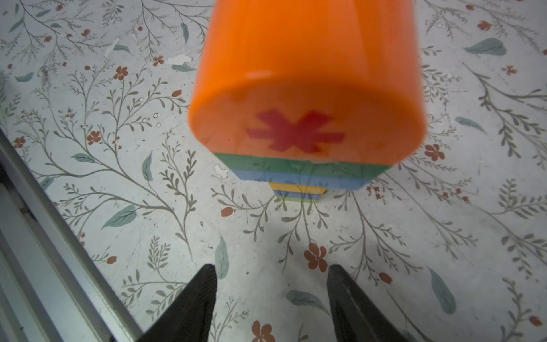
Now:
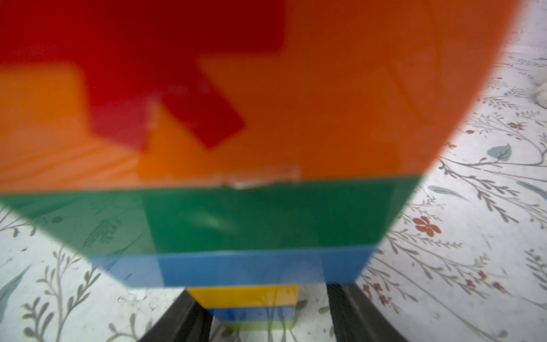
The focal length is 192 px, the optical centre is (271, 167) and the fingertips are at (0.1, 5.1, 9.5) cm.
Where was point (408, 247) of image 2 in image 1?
[411, 166]
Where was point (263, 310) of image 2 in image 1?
[299, 193]
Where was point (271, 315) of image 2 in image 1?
[303, 196]
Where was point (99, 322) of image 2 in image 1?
[204, 186]
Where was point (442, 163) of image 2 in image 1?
[485, 93]
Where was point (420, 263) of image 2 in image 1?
[414, 178]
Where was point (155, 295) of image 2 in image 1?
[233, 176]
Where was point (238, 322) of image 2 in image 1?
[284, 197]
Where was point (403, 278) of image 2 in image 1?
[397, 186]
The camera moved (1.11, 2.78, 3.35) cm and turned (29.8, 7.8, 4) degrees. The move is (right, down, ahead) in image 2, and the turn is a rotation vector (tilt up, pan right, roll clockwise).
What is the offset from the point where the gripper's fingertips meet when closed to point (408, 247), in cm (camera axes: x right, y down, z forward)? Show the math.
Same point in image 1: (411, 166)
Lens distortion: small
Without the rotation = (411, 166) rotated by (-29.8, -7.8, -4) degrees = (392, 261)
Shift in x = 392 - 408 = -16 px
Pixels from centre = 392 - 271 = 121 px
Depth = (focal length * move right - pixels from centre * move ahead) / shift = (192 * 1.11 - 121 * 3.35) / (-16) = (213.12 - 405.35) / (-16) = -192.23 / (-16) = 12.0 cm
Right of the camera ≈ 8.6 cm
Down from the camera ≈ 4.7 cm
Offset = (right, down, depth) - fingertips = (8.6, 4.7, 12.0) - (0.1, 5.1, 9.5) = (8.5, -0.4, 2.5) cm
If I closed now, would that point be between the fingertips? no
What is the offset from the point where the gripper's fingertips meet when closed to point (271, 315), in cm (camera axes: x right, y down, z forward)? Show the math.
Same point in image 1: (303, 196)
Lens distortion: small, but non-square pixels can throw off triangulation
Estimated depth ≈ 8.5 cm
Right of the camera ≈ 0.0 cm
Down from the camera ≈ 6.2 cm
Offset = (right, down, depth) - fingertips = (0.0, 6.2, 8.5) - (0.1, 5.1, 9.5) = (-0.1, 1.1, -1.0) cm
If I closed now, would that point be between the fingertips? yes
